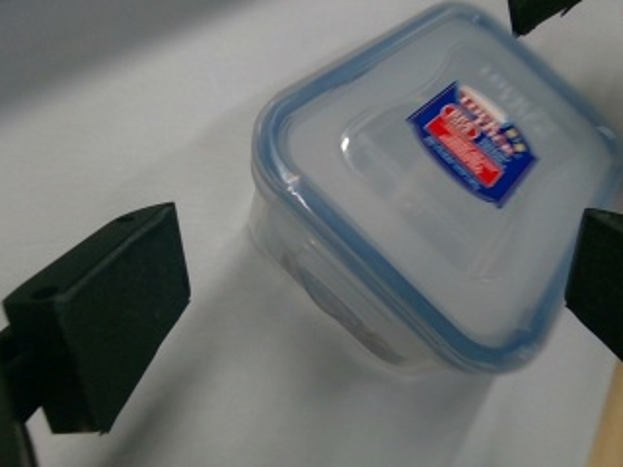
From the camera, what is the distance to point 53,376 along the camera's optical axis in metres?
0.06

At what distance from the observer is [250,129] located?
0.537 feet

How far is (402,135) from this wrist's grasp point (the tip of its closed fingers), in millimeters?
29

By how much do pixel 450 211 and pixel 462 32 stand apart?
0.249ft

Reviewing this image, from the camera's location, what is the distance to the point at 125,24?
0.17 metres

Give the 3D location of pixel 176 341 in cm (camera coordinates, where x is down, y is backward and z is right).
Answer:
(3.1, -12.4, -3.8)

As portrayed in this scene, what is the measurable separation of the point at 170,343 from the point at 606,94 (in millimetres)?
290

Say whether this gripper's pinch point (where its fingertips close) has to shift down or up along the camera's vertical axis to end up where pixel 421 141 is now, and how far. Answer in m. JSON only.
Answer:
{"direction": "up", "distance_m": 0.027}

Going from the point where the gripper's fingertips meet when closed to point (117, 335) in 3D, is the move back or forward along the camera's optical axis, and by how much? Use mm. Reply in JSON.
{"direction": "back", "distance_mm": 37}

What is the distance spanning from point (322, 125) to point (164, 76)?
3.43 inches

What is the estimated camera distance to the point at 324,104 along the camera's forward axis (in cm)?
10.9

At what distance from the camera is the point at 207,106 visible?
16.3cm

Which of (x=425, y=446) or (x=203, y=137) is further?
(x=203, y=137)

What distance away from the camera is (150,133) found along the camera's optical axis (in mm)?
152

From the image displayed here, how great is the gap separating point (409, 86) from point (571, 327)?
122mm

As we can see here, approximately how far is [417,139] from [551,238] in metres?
0.05

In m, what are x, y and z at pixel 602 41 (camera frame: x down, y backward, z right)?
(-0.137, -0.282, 0.208)

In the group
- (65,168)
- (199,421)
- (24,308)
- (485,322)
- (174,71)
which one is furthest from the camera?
(174,71)

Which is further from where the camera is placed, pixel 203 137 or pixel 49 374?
pixel 203 137

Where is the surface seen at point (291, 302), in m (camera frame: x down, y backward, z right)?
(0.022, -0.138, -0.006)

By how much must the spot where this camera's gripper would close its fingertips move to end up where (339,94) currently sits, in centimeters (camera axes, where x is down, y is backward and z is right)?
(-3.9, -0.2, -1.2)

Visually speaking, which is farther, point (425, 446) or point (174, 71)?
point (174, 71)

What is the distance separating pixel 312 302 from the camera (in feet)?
0.46

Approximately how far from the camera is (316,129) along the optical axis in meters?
0.10

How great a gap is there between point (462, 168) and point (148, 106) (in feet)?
0.37

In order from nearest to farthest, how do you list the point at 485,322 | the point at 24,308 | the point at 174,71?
the point at 24,308 → the point at 485,322 → the point at 174,71

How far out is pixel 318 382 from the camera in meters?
0.13
